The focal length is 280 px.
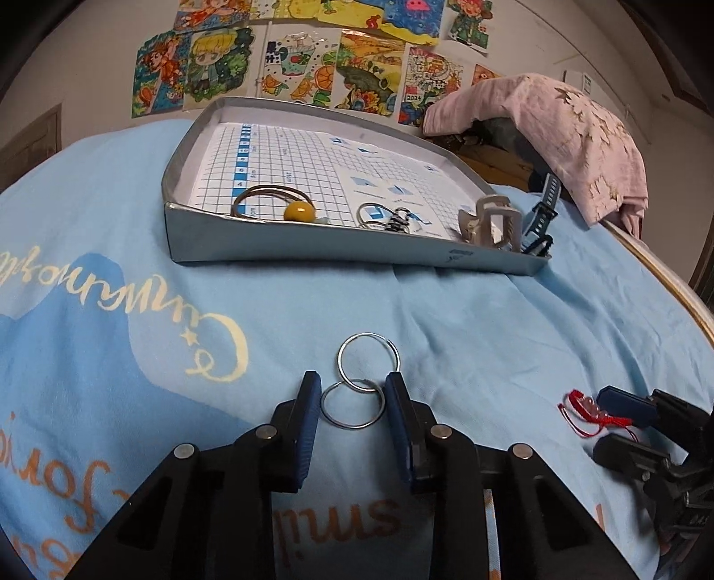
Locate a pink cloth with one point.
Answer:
(567, 133)

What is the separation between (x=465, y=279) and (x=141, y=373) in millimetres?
212

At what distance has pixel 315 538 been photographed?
67 millimetres

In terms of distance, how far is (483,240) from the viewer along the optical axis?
0.683 feet

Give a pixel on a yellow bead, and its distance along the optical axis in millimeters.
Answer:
[300,212], 144 millimeters

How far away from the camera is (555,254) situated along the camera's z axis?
0.267 metres

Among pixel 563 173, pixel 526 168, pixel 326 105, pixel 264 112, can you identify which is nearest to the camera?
pixel 264 112

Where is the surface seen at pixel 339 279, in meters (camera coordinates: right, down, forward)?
(-0.007, -0.017, 0.154)

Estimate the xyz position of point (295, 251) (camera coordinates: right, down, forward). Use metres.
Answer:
(-0.031, -0.032, 0.143)

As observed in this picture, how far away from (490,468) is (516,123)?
723 millimetres

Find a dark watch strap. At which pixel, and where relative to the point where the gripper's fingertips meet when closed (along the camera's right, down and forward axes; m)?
(542, 209), offset (0.192, -0.137, 0.085)

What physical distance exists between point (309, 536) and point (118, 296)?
128mm

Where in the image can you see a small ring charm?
(388, 216)

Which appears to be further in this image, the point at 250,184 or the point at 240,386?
the point at 250,184

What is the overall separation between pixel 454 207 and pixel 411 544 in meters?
0.311

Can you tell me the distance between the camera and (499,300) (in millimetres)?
190

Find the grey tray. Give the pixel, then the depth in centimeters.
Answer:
(313,242), 14.2 centimeters

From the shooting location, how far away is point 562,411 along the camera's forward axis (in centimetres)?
10.7

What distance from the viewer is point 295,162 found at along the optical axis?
0.215 metres

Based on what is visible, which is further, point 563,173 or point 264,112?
point 563,173

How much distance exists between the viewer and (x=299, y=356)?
116 mm

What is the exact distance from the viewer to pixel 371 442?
9.6 centimetres
